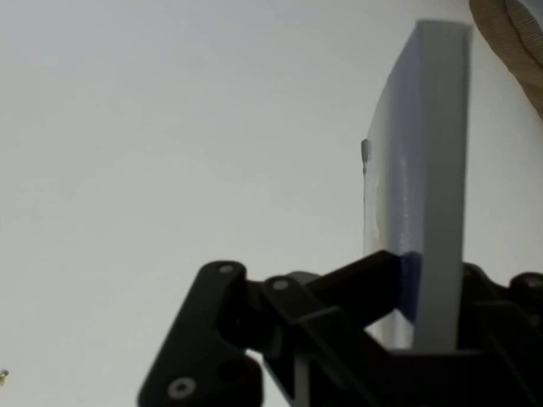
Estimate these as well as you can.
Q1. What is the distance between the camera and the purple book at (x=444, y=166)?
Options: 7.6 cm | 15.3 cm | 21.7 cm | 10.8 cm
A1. 10.8 cm

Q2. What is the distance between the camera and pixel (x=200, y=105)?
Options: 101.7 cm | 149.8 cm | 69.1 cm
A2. 69.1 cm

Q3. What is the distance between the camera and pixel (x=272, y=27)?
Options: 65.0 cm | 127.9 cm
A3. 65.0 cm

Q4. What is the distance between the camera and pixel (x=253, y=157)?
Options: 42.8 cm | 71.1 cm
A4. 71.1 cm

